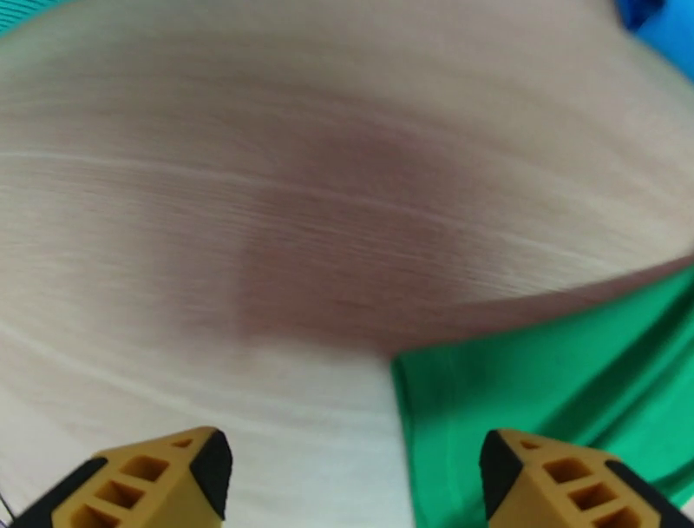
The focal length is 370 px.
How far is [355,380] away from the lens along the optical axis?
0.126 m

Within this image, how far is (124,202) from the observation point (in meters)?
0.120

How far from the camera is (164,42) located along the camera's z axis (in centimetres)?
11.5

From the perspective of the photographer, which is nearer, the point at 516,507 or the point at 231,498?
the point at 516,507

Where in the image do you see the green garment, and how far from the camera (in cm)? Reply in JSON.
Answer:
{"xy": [556, 383], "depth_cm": 12.7}

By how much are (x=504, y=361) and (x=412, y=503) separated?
0.239 feet

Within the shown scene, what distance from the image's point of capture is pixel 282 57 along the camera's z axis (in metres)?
0.117

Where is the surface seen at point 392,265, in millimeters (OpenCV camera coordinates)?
(14, -2, 124)

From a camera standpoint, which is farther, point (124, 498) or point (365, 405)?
point (365, 405)

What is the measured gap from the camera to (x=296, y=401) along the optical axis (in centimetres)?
12.6

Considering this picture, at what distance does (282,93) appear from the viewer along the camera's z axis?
4.66 inches

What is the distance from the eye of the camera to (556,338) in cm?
12.6

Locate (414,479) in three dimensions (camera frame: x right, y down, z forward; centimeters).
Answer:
(2.6, 8.5, 12.9)

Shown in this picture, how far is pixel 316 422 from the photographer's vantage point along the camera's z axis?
127 mm

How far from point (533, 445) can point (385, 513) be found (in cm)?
8.8

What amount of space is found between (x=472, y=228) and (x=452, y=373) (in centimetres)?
5.3

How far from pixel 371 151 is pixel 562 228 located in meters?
0.079
